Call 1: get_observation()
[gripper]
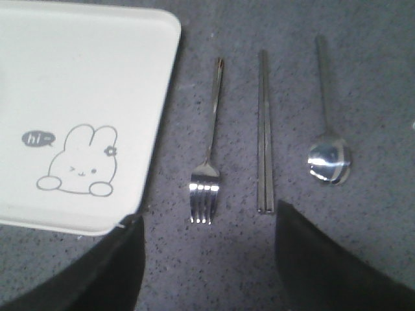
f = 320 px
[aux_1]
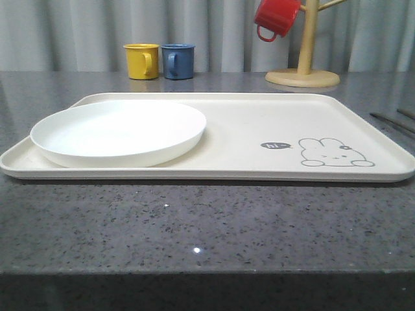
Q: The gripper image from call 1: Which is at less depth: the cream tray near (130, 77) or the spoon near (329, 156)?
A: The spoon.
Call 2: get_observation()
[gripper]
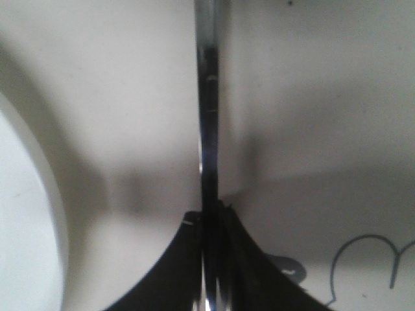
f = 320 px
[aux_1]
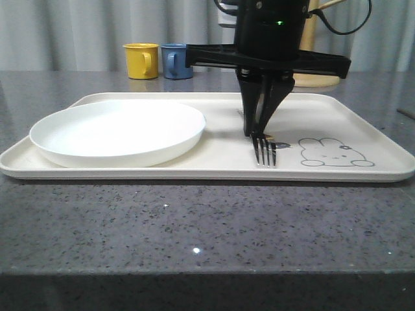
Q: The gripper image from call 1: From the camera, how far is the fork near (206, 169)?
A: Approximately 284mm.
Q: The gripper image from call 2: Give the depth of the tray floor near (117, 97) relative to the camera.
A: Approximately 122mm.
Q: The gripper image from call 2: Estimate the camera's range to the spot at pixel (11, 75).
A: Approximately 122mm.
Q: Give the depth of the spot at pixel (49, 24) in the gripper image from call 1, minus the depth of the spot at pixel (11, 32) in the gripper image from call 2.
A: 258mm.
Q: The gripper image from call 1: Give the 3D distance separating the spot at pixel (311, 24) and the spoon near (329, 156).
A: Approximately 172mm.
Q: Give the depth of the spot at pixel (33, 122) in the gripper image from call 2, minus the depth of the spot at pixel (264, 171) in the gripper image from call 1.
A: -159mm.
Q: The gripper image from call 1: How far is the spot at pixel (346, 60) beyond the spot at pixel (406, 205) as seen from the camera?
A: Approximately 77mm.
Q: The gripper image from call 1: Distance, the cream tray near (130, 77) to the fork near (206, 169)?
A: Approximately 133mm.
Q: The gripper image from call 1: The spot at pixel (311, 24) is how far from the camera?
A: Approximately 370mm.
